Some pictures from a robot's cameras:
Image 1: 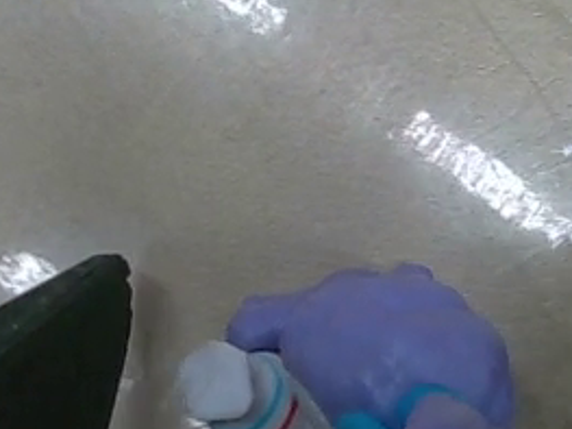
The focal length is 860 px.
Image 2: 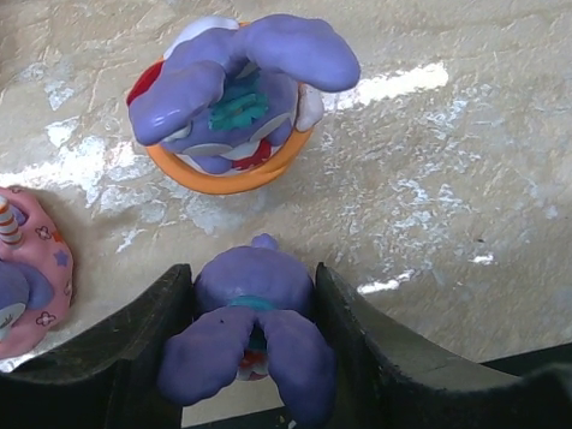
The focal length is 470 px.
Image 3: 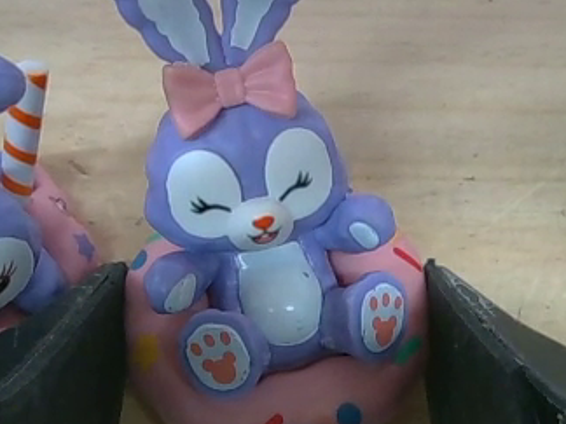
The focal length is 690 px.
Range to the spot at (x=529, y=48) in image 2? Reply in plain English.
Roughly 175 mm from the viewpoint.

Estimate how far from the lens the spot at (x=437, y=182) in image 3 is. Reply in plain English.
The spot at (x=437, y=182) in image 3 sits about 166 mm away.

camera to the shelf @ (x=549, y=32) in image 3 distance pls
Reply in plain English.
Depth: 185 mm.

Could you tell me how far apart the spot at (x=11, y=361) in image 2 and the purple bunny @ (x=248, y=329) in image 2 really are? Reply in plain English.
Approximately 136 mm.

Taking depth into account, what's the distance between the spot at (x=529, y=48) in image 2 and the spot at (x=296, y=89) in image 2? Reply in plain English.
Around 107 mm.

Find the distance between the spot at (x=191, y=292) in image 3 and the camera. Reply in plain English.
119 mm.

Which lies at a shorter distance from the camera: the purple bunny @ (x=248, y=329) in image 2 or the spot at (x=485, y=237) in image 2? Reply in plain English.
Going with the purple bunny @ (x=248, y=329) in image 2.

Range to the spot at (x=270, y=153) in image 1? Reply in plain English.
Roughly 163 mm from the viewpoint.

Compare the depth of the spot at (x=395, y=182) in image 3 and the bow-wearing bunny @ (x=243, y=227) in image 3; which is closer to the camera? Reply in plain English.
The bow-wearing bunny @ (x=243, y=227) in image 3 is closer to the camera.

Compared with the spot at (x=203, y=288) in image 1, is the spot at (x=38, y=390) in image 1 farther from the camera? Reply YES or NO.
NO

